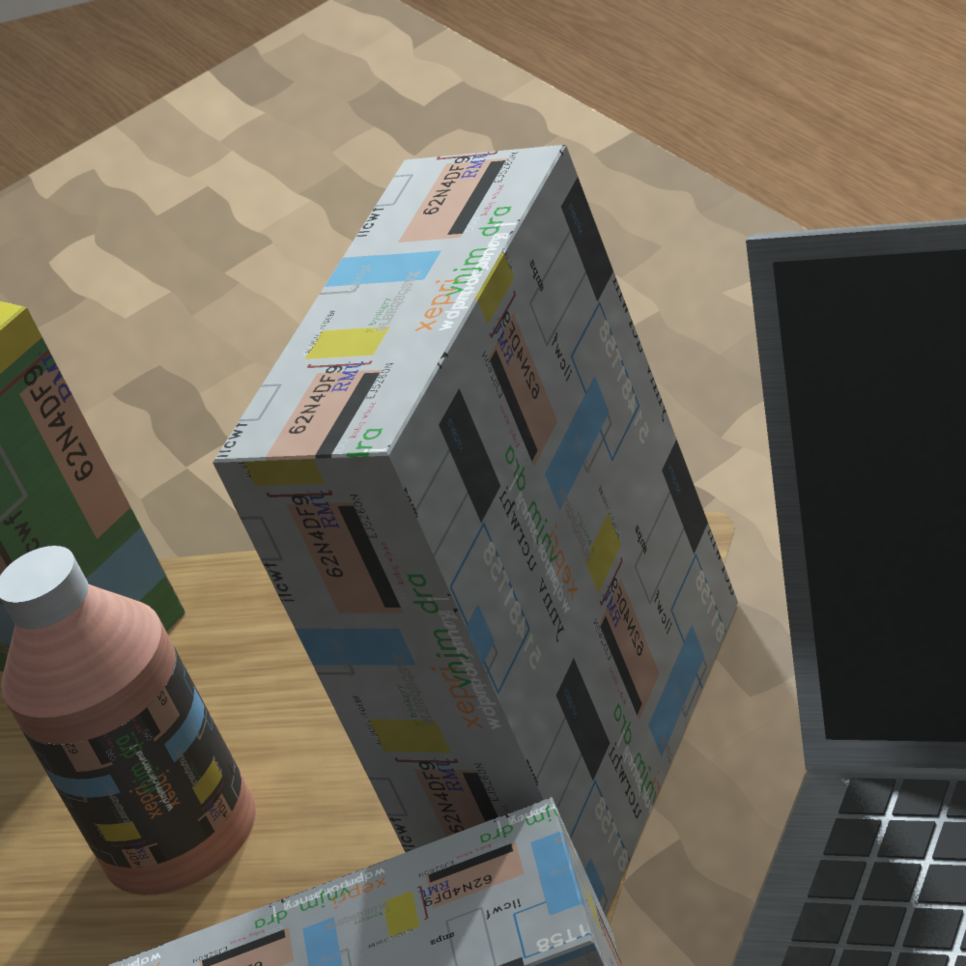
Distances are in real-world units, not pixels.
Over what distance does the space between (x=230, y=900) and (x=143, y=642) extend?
0.103 m

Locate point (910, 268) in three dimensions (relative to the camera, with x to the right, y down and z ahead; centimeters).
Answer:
(13.9, -7.0, 94.9)

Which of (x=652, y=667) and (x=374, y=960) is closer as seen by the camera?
(x=374, y=960)

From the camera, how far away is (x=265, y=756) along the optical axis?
1.132m

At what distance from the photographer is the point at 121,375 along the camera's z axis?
4.591ft

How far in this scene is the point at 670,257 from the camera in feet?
4.319

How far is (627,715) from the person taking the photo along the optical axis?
1018mm

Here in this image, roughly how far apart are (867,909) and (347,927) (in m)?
0.168

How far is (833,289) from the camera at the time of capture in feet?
3.160

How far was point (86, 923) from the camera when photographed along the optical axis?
3.573 feet

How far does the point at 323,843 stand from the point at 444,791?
0.117 m

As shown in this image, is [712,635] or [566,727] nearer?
[566,727]

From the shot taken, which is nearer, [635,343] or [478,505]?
[478,505]

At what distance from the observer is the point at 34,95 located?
3.427m

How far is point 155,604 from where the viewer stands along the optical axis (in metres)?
1.211

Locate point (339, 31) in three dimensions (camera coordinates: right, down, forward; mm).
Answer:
(-79, -250, 1614)

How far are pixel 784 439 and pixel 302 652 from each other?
27.3 centimetres

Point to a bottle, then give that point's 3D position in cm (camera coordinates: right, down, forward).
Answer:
(120,728), at (-13.0, 8.8, 104.3)
